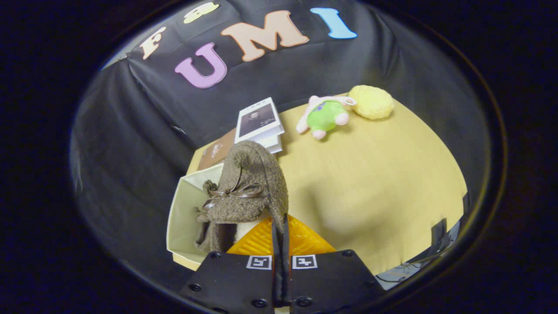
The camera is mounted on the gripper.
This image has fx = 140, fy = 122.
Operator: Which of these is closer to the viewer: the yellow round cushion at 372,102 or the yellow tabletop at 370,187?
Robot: That would be the yellow tabletop.
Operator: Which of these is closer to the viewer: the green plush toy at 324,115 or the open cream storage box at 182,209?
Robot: That would be the open cream storage box.
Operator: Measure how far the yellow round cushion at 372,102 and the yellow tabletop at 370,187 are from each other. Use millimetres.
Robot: 316 millimetres or so.
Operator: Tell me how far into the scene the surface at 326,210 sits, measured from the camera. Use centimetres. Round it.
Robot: Depth: 32 centimetres.
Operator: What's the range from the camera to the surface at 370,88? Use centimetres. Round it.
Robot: The surface at 370,88 sits about 38 centimetres away.
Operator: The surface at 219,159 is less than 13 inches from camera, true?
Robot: Nope.
